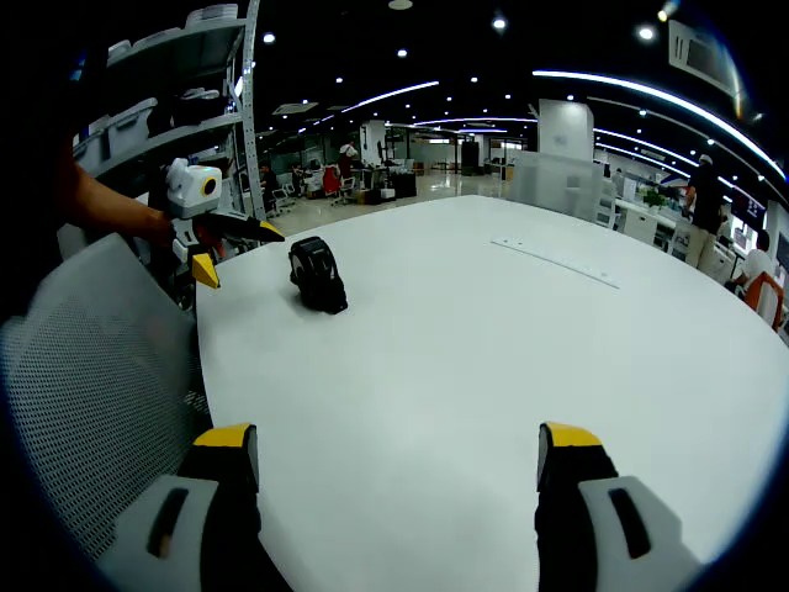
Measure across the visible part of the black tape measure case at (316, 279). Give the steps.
Actual size ≈ 10.4 cm
Edges: (302, 239), (328, 313)
Apparent size = √((328 − 302)² + (313 − 239)²) = 78 px
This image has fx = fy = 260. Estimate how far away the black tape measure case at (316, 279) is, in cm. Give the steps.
Depth = focal length × actual size ÷ apparent size = 260 × 10.4 ÷ 78 = 34.7 cm
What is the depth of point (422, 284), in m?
0.39
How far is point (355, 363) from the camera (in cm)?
25.6
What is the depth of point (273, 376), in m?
0.24
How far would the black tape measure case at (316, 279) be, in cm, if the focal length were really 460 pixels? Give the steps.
Depth = focal length × actual size ÷ apparent size = 460 × 10.4 ÷ 78 = 61.3 cm
